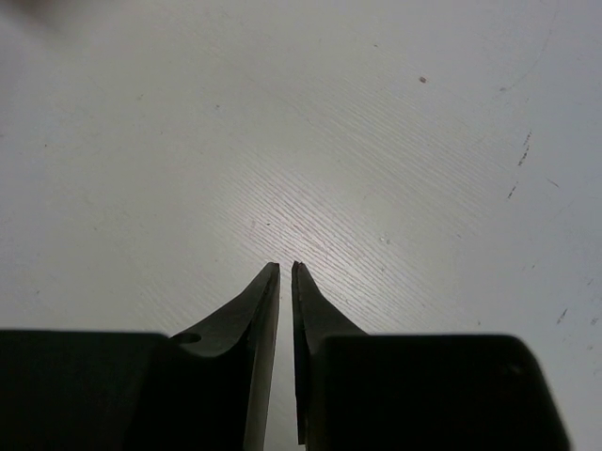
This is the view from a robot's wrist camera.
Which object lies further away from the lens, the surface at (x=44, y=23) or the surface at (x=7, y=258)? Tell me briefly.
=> the surface at (x=44, y=23)
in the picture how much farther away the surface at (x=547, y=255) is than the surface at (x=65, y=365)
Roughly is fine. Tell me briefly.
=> Around 26 cm, I think.
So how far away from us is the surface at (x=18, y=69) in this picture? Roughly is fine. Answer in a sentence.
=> It's about 33 cm away.
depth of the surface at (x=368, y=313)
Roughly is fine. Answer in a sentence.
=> It's 28 cm away.
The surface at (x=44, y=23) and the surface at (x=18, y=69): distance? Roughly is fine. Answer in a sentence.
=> I get 5 cm.
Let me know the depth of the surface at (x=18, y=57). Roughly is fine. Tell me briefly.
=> Somewhere near 34 cm.
